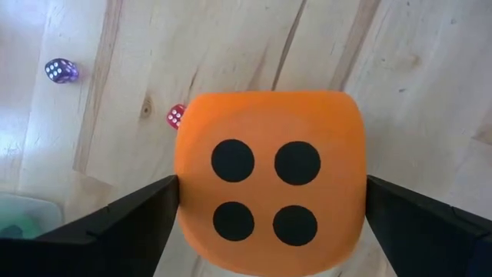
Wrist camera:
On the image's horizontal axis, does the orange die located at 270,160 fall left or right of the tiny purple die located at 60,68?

right

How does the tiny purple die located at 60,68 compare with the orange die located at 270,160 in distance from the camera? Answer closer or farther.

farther

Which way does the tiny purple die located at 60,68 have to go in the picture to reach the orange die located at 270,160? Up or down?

down

